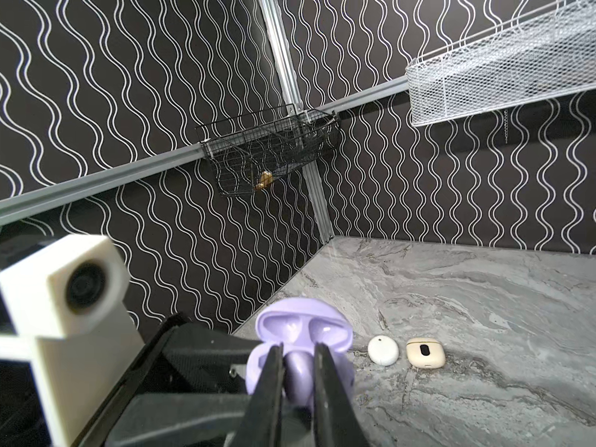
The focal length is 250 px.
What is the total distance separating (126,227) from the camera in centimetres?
47.3

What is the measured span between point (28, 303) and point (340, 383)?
111 millimetres

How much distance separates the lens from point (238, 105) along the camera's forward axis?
0.648 metres

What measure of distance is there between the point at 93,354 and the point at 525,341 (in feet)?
1.719

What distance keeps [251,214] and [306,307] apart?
1.936 ft

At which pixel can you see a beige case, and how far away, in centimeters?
(425, 352), 38.7 centimeters

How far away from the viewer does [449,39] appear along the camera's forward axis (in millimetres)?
518

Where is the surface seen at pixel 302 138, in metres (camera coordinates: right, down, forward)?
(0.012, -0.256, 0.791)

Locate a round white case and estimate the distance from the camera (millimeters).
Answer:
(383,350), 416 millimeters

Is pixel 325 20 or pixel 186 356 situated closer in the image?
pixel 186 356

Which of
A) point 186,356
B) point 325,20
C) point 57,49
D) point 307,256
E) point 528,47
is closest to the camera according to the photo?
point 186,356

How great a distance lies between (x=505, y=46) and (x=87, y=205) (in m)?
0.776

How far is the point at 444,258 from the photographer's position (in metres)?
0.605

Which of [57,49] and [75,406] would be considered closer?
[75,406]

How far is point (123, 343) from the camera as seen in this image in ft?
0.463

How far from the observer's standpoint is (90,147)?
16.75 inches

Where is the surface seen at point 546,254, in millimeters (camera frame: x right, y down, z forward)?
(520, 59, 524)

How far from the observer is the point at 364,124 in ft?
2.308

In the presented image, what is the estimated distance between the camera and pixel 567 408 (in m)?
0.301
